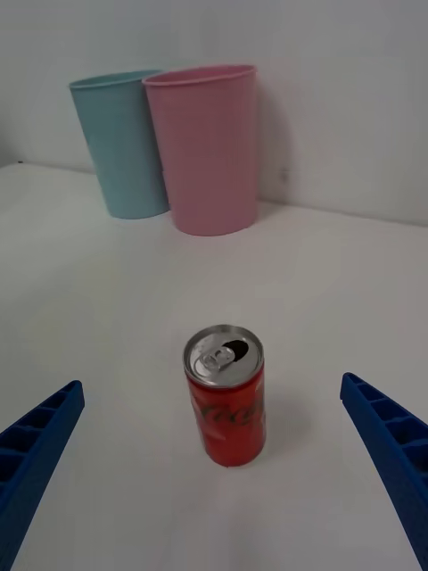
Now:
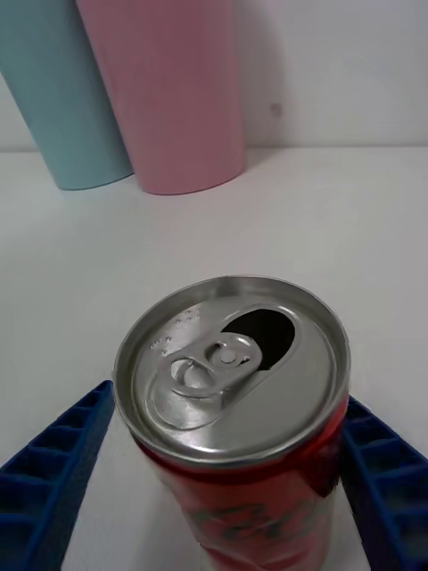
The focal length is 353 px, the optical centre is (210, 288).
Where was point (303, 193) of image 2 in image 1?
[293, 248]
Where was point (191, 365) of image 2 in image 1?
[209, 357]
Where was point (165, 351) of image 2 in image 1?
[200, 351]
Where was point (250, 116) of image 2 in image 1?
[264, 178]
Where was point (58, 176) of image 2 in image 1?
[113, 206]
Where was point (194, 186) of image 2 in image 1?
[216, 231]
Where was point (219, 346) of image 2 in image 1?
[220, 351]
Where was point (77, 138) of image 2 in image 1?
[132, 183]
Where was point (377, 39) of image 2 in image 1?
[359, 144]
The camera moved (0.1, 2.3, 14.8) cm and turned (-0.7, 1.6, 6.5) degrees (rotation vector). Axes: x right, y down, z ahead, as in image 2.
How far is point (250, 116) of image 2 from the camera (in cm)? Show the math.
Same point in image 1: (264, 178)
Lens distortion: small
Without the rotation = (264, 178) rotated by (0.7, -1.6, -6.5) degrees = (241, 169)
Shift in y = 169 − 116 = 53 px
Pixels from centre = 169 − 288 = -119 px
Depth = (focal length × move down − pixels from centre × move ahead) ÷ shift = (353 × 2.3 − (-119) × 14.8) ÷ 53 = (811.9 − (-1761.2)) ÷ 53 = 2573.1 ÷ 53 = 48.5 cm
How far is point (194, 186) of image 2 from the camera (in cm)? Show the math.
Same point in image 1: (216, 231)
Lens distortion: small
Without the rotation = (216, 231) rotated by (0.7, -1.6, -6.5) degrees = (199, 227)
Shift in y = 227 − 186 = 41 px
Pixels from centre = 227 − 288 = -61 px
Depth = (focal length × move down − pixels from centre × move ahead) ÷ shift = (353 × 2.3 − (-61) × 14.8) ÷ 41 = (811.9 − (-902.8)) ÷ 41 = 1714.7 ÷ 41 = 41.8 cm
